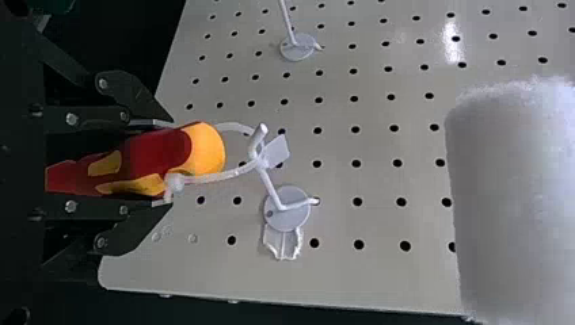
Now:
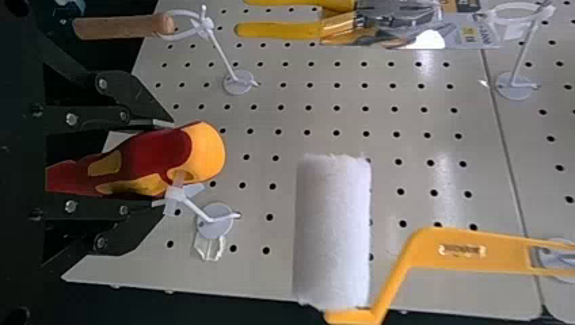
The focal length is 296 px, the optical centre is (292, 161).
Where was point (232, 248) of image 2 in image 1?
[313, 243]
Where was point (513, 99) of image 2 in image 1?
out of view
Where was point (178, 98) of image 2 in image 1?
[226, 70]
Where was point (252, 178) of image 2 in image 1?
[329, 154]
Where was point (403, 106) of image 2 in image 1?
[512, 58]
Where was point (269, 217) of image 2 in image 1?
[356, 201]
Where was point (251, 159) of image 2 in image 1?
[324, 132]
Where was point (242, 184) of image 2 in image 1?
[316, 163]
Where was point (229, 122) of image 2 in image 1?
[292, 92]
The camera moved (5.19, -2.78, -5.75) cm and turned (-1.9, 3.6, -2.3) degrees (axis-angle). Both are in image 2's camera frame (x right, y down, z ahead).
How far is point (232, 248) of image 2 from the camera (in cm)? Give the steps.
Same point in image 1: (313, 243)
Lens distortion: small
Corrected for the turn = (313, 243) rotated by (1.9, -3.6, 2.3) degrees = (291, 233)
Disparity in x = 291 - 232 = 59 px
Pixels from centre = 291 - 292 = -1 px
Depth = (focal length * move right - pixels from centre * move ahead) / disparity = (296 * 5.19 - (-1) * (-5.75)) / 59 = (1536.24 - 5.75) / 59 = 1530.49 / 59 = 25.9 cm
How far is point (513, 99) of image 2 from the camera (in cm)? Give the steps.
Same point in image 1: out of view, so can't triangulate
Estimated depth ≈ 29.1 cm
